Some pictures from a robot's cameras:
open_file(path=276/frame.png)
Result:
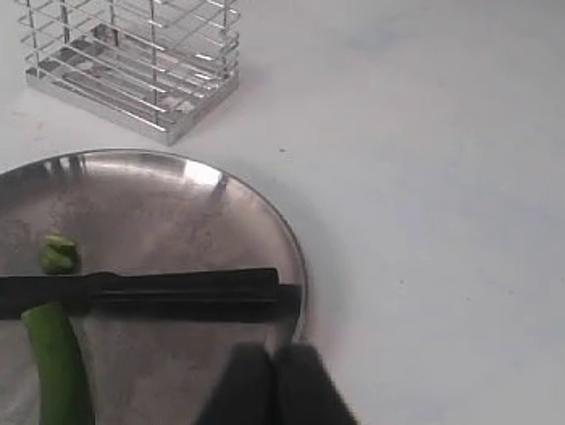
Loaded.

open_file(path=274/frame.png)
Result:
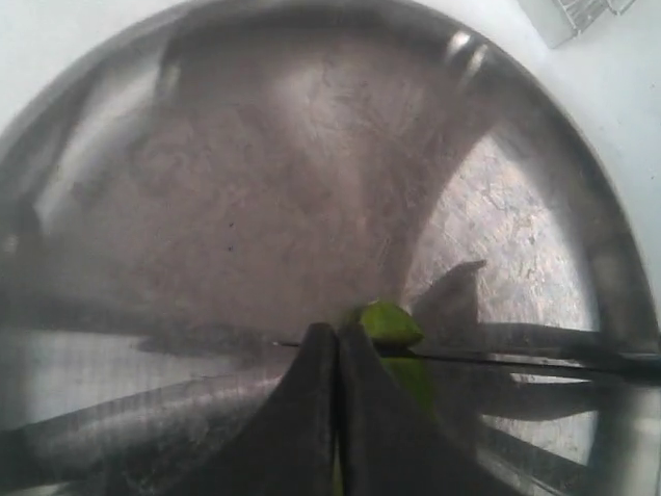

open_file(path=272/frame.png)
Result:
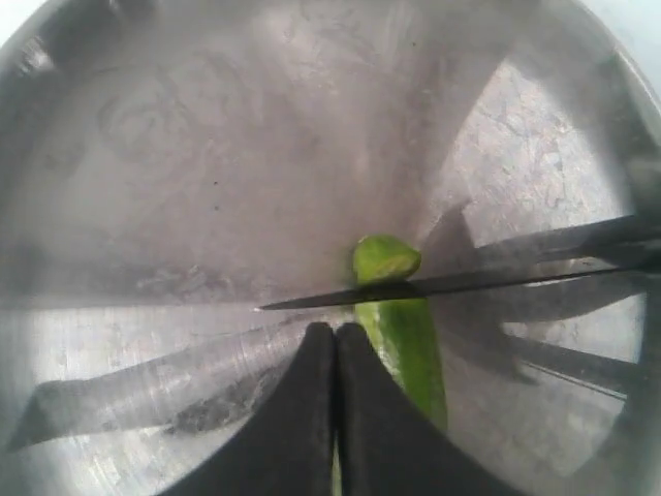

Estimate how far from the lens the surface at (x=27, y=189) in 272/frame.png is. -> 5.8 inches
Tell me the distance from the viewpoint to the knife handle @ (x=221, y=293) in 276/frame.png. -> 19.2 inches
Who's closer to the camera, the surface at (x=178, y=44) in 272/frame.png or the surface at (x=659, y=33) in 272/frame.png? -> The surface at (x=178, y=44) in 272/frame.png
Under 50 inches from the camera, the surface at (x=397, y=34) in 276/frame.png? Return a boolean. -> True
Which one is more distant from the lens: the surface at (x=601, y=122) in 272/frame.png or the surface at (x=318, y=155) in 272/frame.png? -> The surface at (x=601, y=122) in 272/frame.png
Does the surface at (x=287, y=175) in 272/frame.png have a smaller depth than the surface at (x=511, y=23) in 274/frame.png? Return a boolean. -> True
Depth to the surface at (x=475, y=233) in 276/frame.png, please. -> 21.7 inches
